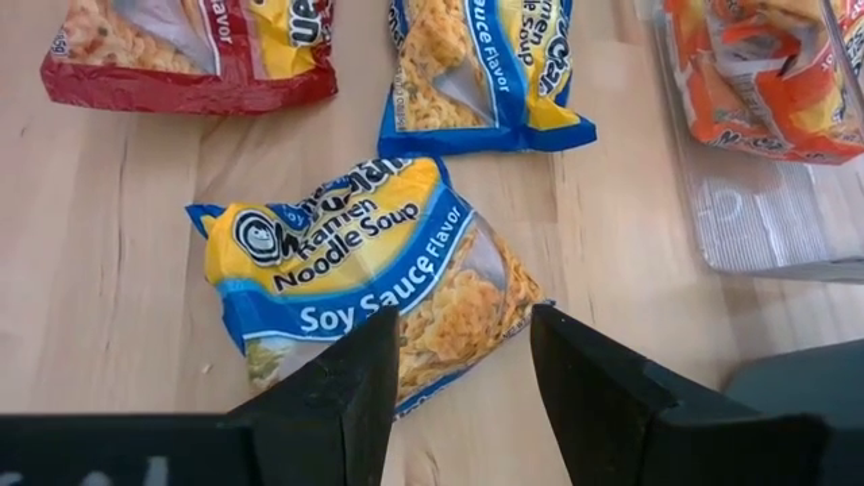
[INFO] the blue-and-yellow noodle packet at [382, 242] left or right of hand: Left
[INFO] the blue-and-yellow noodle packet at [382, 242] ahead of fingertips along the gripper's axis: 2.4 inches
